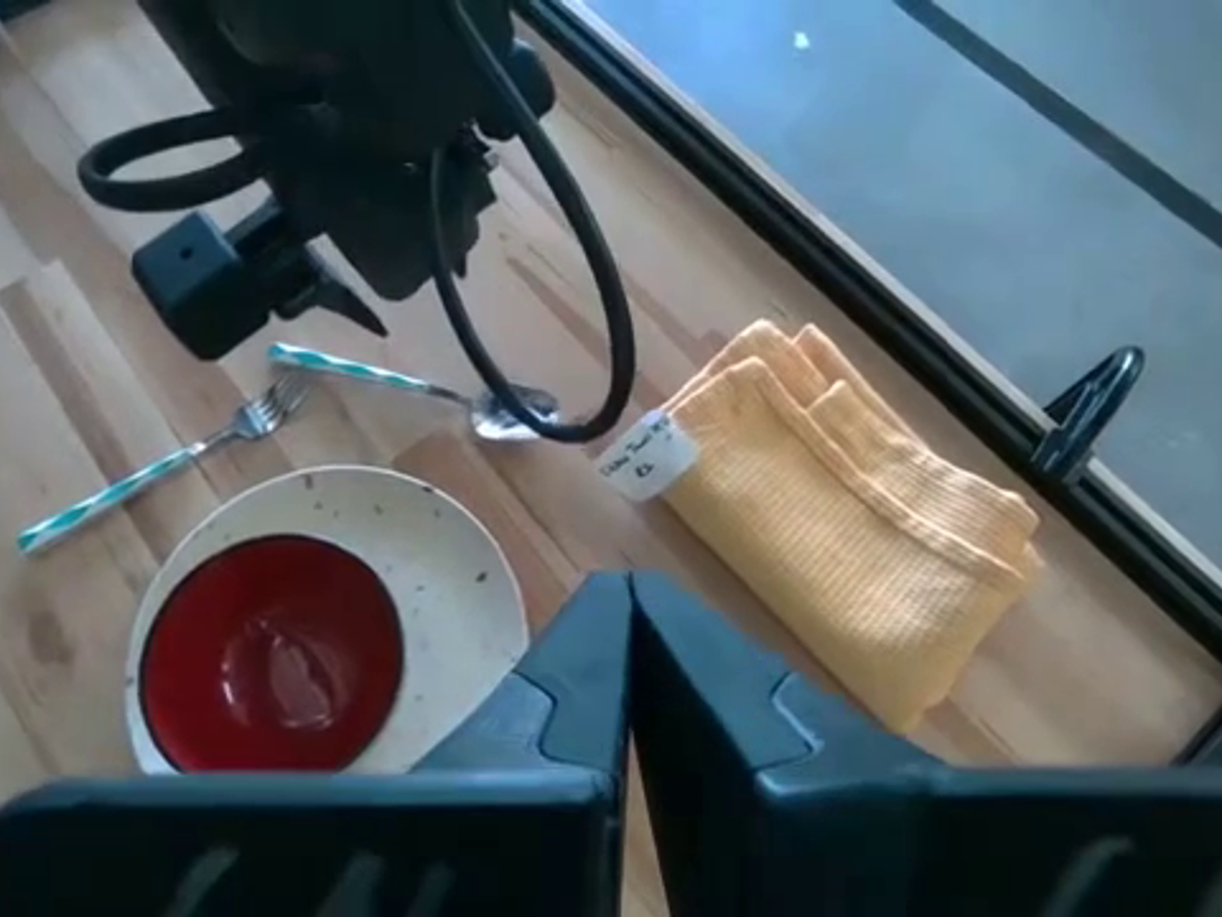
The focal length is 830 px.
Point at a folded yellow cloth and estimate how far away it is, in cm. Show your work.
Pixel: (846, 510)
Edges: (708, 365), (981, 639)
Apparent size = sqrt((981 - 708)^2 + (639 - 365)^2) = 387 px
True size: about 19.2 cm
Distance = focal length * true size / apparent size = 830 * 19.2 / 387 = 41.2 cm
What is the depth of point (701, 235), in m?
0.536
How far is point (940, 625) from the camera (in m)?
0.396
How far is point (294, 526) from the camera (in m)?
0.455
